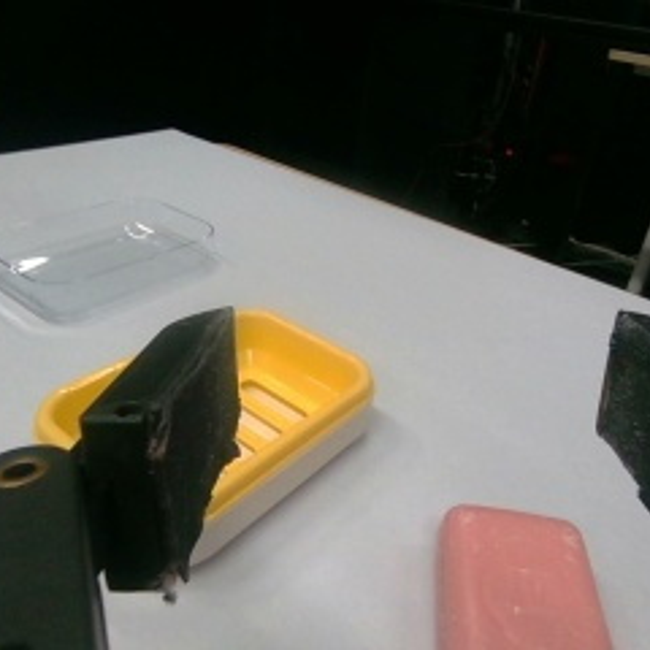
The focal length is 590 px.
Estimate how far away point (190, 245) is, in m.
0.452
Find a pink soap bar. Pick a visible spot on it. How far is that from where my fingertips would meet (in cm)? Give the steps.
Where the fingertips would meet: at (408, 358), depth ≈ 11.2 cm
Pink soap bar: at (515, 578), depth ≈ 19.6 cm
Forward = object depth - fingertip depth = 19.6 - 11.2 = 8.4 cm
Right of the fingertips ≈ 4.3 cm
Down from the fingertips ≈ 7.8 cm
Straight-line distance = sqrt(forward^2 + right^2 + down^2) = sqrt(8.4^2 + 4.3^2 + 7.8^2) = 12.2 cm
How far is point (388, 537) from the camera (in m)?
0.241
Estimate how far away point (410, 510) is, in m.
0.255
